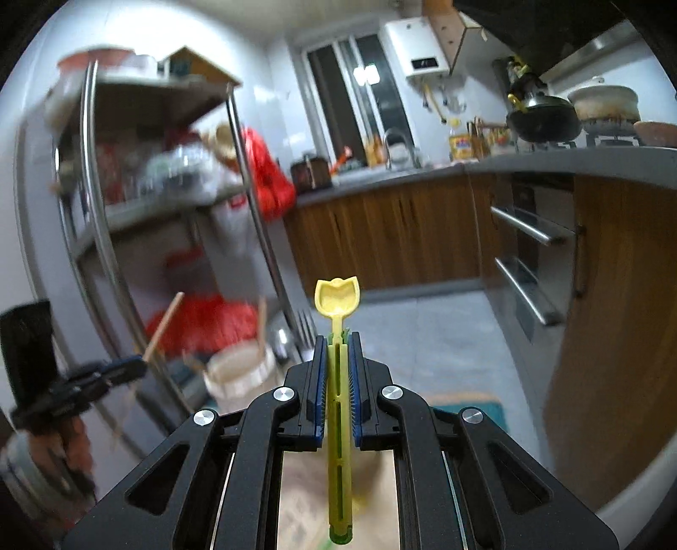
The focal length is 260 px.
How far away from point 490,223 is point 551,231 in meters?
0.657

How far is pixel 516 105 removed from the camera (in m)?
0.553

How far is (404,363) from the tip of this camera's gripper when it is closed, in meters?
1.087

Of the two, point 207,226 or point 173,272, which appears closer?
point 173,272

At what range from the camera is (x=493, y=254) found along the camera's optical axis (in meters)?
1.089

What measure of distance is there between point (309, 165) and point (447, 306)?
1246mm

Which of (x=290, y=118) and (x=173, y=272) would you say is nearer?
(x=173, y=272)

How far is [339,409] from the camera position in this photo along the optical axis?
10.3 centimetres

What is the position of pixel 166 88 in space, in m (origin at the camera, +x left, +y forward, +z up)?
(0.493, 0.465, 0.546)

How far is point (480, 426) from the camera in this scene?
0.060 m

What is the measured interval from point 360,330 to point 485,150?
1.455 meters

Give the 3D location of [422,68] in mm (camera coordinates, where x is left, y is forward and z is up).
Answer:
(-588, 1331, 1505)

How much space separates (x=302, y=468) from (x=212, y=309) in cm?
57.2

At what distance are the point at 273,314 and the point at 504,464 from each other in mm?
859

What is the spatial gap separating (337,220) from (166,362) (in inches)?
50.05

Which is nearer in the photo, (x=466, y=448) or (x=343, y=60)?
(x=466, y=448)

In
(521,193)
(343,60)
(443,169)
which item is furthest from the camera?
(343,60)

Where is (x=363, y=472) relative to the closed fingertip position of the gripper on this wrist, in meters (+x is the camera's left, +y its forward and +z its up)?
(-0.025, 0.095, -0.172)

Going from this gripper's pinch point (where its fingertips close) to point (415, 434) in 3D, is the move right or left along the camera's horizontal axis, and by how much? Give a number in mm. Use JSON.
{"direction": "right", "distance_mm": 20}

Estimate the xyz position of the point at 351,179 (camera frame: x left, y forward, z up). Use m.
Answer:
(-0.097, 1.943, 0.787)

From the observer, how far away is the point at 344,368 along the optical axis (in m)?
0.108

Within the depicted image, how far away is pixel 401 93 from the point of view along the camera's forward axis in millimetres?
1661

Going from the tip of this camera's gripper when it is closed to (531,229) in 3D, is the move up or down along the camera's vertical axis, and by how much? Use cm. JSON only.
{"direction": "up", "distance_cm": 16.0}

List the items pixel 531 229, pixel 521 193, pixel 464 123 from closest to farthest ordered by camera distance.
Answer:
1. pixel 531 229
2. pixel 521 193
3. pixel 464 123

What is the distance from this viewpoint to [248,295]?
1.270m

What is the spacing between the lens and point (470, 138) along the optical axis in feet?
4.536

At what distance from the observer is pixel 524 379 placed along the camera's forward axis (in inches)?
27.91
